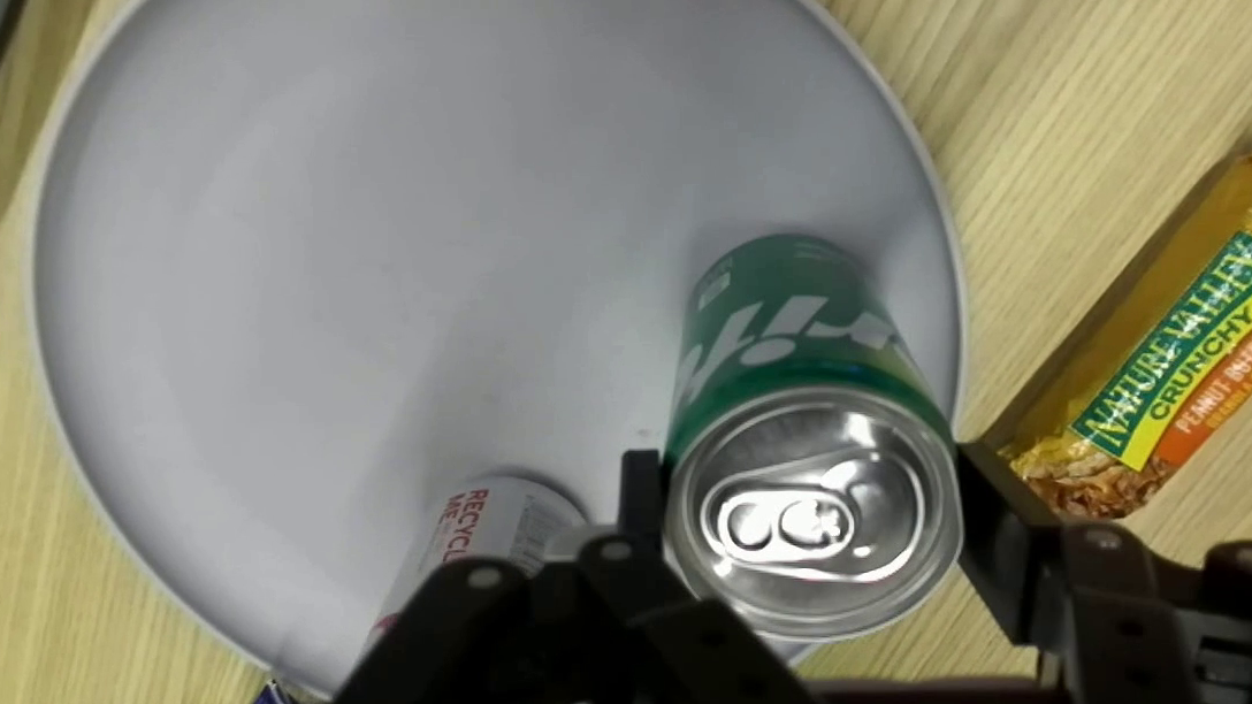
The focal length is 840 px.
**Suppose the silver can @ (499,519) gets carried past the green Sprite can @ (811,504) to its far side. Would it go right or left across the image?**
Right.

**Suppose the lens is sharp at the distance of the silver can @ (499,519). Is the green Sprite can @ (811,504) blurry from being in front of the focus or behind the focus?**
In front of the focus.

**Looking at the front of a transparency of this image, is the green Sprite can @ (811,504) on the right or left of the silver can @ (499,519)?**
Right.

